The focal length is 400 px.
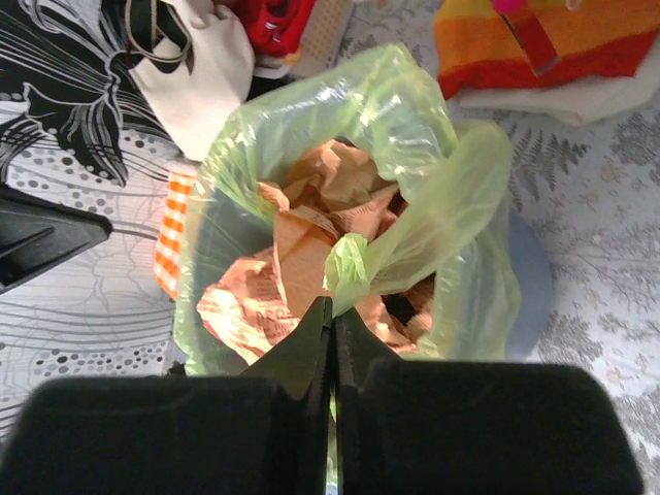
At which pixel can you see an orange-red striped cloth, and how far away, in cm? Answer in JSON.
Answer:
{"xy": [547, 42], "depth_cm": 37.3}

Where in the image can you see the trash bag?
[413, 228]

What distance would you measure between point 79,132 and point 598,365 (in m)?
0.822

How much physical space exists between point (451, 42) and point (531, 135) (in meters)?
0.132

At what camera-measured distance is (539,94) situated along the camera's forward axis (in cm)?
39.1

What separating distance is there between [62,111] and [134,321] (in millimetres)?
427

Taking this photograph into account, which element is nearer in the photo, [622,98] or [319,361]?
[319,361]

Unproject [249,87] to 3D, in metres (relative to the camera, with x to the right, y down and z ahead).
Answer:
(-0.121, -0.244, 0.588)

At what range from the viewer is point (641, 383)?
345 mm

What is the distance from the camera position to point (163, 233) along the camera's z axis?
2.631 feet

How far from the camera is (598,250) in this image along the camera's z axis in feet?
1.235

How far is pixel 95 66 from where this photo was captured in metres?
0.683

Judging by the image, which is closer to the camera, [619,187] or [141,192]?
[619,187]

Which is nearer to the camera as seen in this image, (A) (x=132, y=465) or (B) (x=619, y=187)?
(A) (x=132, y=465)

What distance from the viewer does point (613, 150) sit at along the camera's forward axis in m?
0.377

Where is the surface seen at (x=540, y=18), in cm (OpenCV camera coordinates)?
(20.2, -22.7, 38.2)

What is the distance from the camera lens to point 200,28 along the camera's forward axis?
0.525m

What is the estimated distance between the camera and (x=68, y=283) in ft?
2.428

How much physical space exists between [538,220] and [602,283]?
0.278ft
